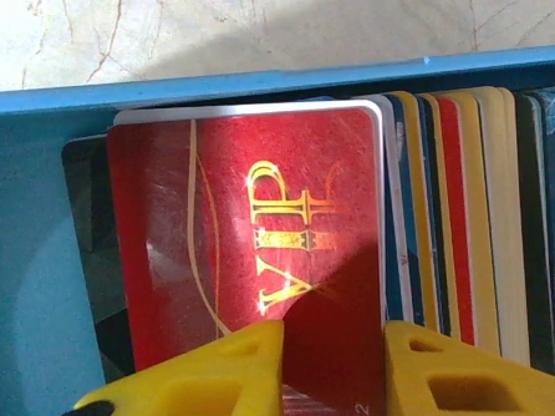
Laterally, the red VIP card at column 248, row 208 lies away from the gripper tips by 1.6 centimetres to the left.
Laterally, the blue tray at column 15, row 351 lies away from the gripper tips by 6.9 centimetres to the left.
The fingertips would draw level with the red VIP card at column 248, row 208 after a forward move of 0.9 centimetres.
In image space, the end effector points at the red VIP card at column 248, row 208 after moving up.
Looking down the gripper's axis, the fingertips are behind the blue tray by 0.9 centimetres.
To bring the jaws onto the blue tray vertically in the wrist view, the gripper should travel 1.0 centimetres down.
